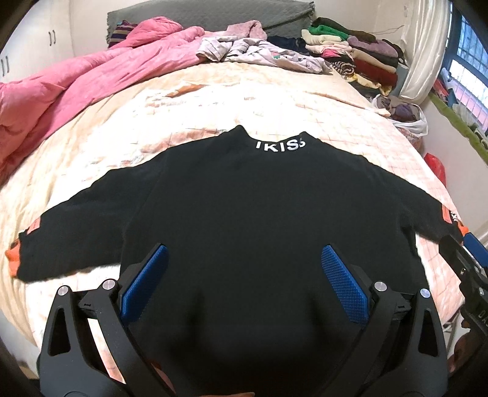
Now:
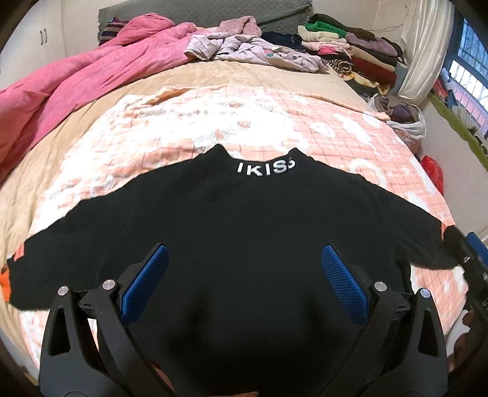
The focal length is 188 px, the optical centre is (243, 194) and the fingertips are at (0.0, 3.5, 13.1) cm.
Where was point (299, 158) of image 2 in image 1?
[308, 139]
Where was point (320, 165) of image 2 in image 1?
[327, 146]
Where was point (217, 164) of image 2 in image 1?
[239, 141]
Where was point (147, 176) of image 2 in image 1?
[176, 149]
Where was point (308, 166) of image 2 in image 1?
[316, 146]
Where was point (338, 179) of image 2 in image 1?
[343, 158]
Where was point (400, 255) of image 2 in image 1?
[404, 222]
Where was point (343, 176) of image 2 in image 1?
[347, 156]
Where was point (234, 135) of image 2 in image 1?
[250, 122]
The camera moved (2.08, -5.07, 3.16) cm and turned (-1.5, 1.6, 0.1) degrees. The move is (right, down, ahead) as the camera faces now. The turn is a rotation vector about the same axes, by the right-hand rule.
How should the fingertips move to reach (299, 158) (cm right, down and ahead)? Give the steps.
Same point in image 1: (308, 139)
Lens distortion: too large to triangulate
Depth by eye ~ 28.9 cm
Right of the camera ~ 8.9 cm
Down from the camera ~ -5.8 cm
From the fingertips = (right, down, depth) - fingertips = (8.9, -5.8, 28.9) - (0.0, 3.5, 13.1) = (8.9, -9.3, 15.8) cm
Is that point where the fingertips would close? no
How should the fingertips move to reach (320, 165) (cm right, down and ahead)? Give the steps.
Same point in image 1: (327, 146)
Lens distortion: too large to triangulate
Depth by eye ~ 28.8 cm
Right of the camera ~ 12.5 cm
Down from the camera ~ -4.7 cm
From the fingertips = (right, down, depth) - fingertips = (12.5, -4.7, 28.8) - (0.0, 3.5, 13.1) = (12.5, -8.2, 15.7) cm
Is that point where the fingertips would close? no
